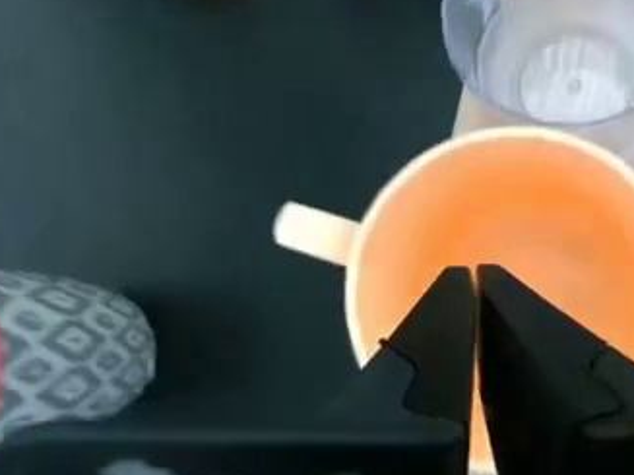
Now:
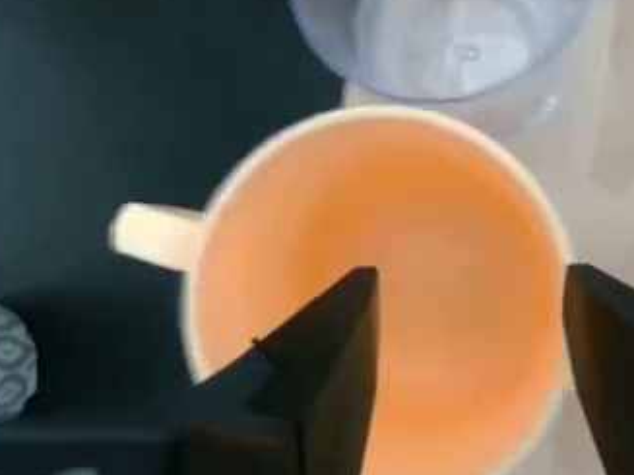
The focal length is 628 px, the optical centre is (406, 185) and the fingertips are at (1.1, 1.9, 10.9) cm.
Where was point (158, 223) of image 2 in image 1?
[322, 225]
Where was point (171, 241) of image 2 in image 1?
[335, 240]
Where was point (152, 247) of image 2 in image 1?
[318, 245]
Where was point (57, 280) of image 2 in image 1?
[172, 276]
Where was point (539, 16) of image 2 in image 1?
out of view
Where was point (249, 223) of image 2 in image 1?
[399, 228]
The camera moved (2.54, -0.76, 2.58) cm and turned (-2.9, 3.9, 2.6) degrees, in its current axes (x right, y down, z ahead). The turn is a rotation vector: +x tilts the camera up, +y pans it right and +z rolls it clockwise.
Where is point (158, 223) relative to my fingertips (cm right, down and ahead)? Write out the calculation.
Same point in image 1: (322, 225)
Lens distortion: small
Without the rotation = (322, 225) rotated by (2.9, -3.9, -2.6) degrees = (279, 198)
Disparity in x = 279 - 158 = 121 px
Pixels from centre = 279 - 406 = -127 px
Depth = (focal length * move right - pixels from centre * move ahead) / disparity = (628 * 2.54 - (-127) * 2.58) / 121 = (1595.12 - (-327.66)) / 121 = 1922.78 / 121 = 15.9 cm
Right of the camera = (x - centre x) * depth / focal length = (158 - 406) * 15.9 / 628 = -6.3 cm
Down from the camera = (y - centre y) * depth / focal length = (223 - 185) * 15.9 / 628 = 1.0 cm
From the fingertips = (right, down, depth) - fingertips = (-6.3, 1.0, 15.9) - (1.1, 1.9, 10.9) = (-7.4, -0.9, 5.0) cm
Between the fingers? no
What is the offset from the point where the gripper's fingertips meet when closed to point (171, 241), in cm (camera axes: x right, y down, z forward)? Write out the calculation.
Same point in image 1: (335, 240)
Lens distortion: small
Without the rotation = (335, 240) rotated by (2.9, -3.9, -2.6) degrees = (293, 213)
Disparity in x = 293 - 171 = 122 px
Pixels from centre = 293 - 406 = -113 px
Depth = (focal length * move right - pixels from centre * move ahead) / disparity = (628 * 2.54 - (-113) * 2.58) / 122 = (1595.12 - (-291.54)) / 122 = 1886.66 / 122 = 15.5 cm
Right of the camera = (x - centre x) * depth / focal length = (171 - 406) * 15.5 / 628 = -5.8 cm
Down from the camera = (y - centre y) * depth / focal length = (241 - 185) * 15.5 / 628 = 1.4 cm
From the fingertips = (right, down, depth) - fingertips = (-5.8, 1.4, 15.5) - (1.1, 1.9, 10.9) = (-6.9, -0.5, 4.6) cm
Between the fingers? no
